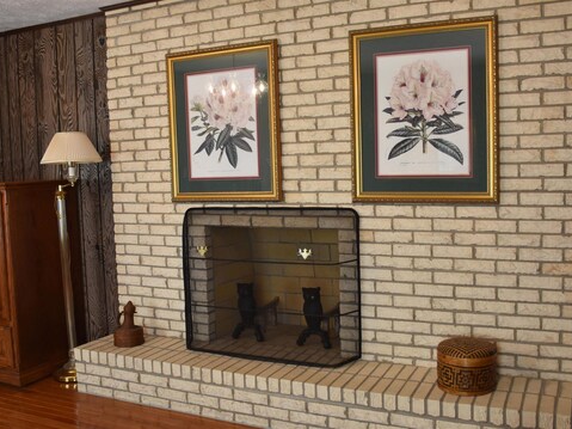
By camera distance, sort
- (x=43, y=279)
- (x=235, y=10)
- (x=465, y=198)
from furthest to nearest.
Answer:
(x=43, y=279)
(x=235, y=10)
(x=465, y=198)

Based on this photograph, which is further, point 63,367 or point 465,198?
point 63,367

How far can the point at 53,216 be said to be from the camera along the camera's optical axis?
4.41 metres

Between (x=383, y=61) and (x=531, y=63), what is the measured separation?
2.45 feet

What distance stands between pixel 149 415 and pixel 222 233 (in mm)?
1161

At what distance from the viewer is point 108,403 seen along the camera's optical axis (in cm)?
383

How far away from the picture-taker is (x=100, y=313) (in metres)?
4.59

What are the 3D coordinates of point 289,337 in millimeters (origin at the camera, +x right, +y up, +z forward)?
(23, -759, 3808)

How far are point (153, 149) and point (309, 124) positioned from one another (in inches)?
45.4

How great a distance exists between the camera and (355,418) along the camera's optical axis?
122 inches

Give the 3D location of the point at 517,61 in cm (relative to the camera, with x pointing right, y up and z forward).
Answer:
(113, 74, 297)

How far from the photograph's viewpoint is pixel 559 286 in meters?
2.96

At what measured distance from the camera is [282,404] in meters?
3.30

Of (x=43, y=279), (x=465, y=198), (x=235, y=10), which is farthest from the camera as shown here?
(x=43, y=279)

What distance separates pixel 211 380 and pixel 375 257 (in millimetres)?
1156

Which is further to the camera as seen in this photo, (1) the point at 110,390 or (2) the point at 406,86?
(1) the point at 110,390

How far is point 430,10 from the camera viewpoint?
314 cm

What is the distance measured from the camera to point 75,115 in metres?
4.58

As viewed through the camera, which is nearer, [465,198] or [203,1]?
[465,198]

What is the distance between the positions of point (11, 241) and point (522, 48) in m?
3.33

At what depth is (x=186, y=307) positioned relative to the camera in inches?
153

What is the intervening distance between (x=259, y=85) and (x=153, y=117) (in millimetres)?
837

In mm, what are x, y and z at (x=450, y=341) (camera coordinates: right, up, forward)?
(818, -628, 3038)
